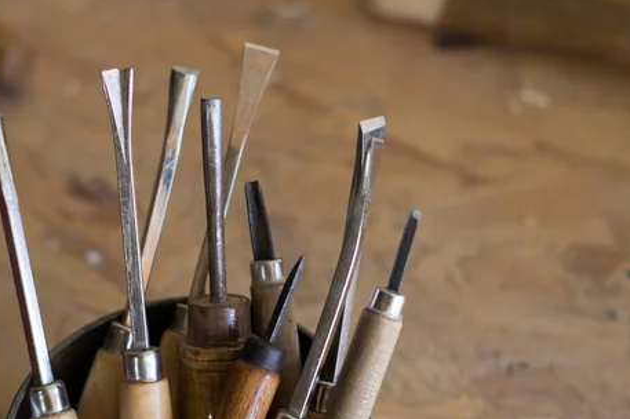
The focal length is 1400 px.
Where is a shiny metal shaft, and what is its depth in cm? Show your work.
Pixel: (343, 263)
Edges: (299, 418), (379, 117)
Size in the image = sqrt((379 - 299)^2 + (418 - 117)^2) = 311 px
Physical size: about 9.3 cm
Distance from the camera = focal length * physical size / size in the image = 1400 * 9.3 / 311 = 41.9 cm
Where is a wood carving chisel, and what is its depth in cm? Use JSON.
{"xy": [210, 309], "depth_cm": 44.2}
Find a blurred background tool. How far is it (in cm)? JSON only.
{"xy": [235, 150], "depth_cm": 47.5}
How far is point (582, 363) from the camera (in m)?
0.609
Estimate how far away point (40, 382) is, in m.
0.435
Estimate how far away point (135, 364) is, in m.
0.429
